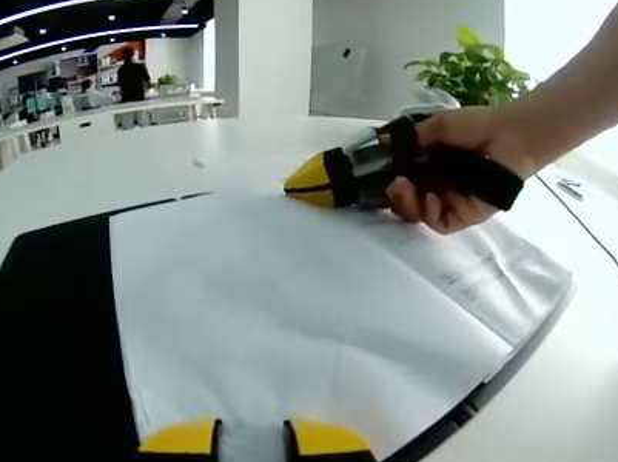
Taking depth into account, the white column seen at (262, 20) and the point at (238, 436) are 305 centimeters apart.
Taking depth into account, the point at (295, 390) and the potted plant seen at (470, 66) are 90 centimeters apart.
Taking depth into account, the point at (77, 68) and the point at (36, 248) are 506 centimeters apart.
